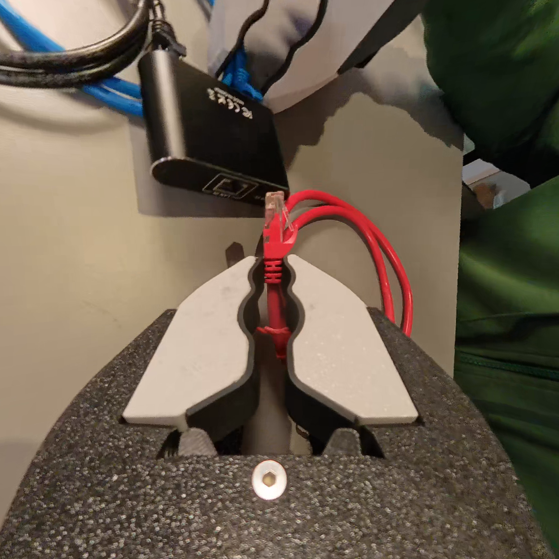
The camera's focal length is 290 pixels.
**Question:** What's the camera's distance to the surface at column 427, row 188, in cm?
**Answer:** 29.0 centimeters

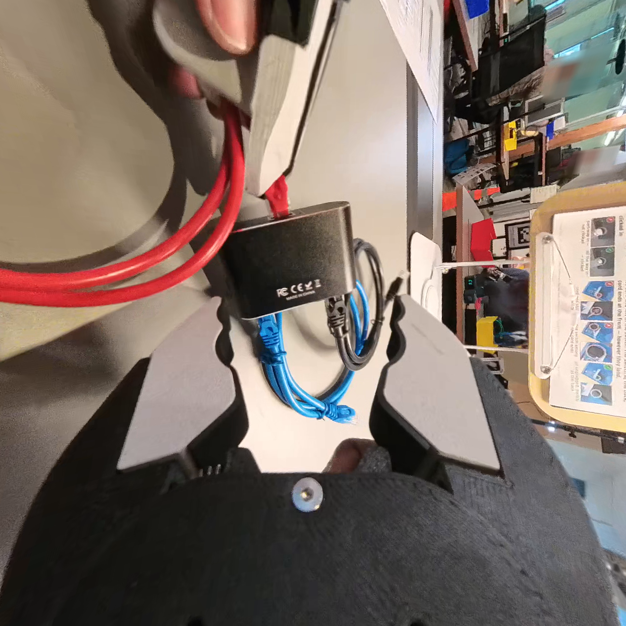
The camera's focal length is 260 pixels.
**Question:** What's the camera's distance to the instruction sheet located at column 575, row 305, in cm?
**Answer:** 37.8 centimeters

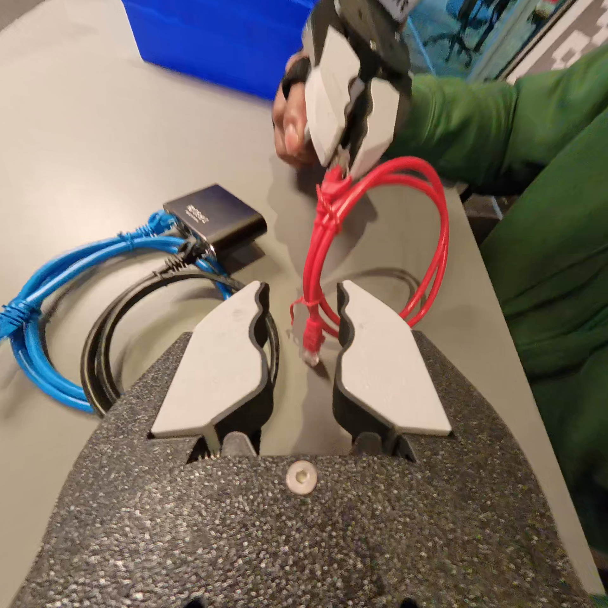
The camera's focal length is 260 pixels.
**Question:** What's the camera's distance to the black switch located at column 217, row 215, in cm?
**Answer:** 20.2 centimeters

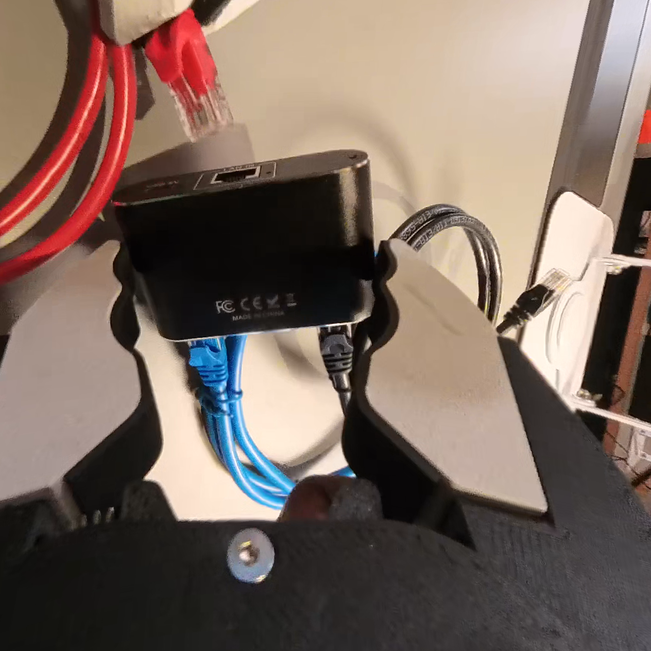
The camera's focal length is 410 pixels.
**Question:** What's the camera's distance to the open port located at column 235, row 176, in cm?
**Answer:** 11.6 centimeters

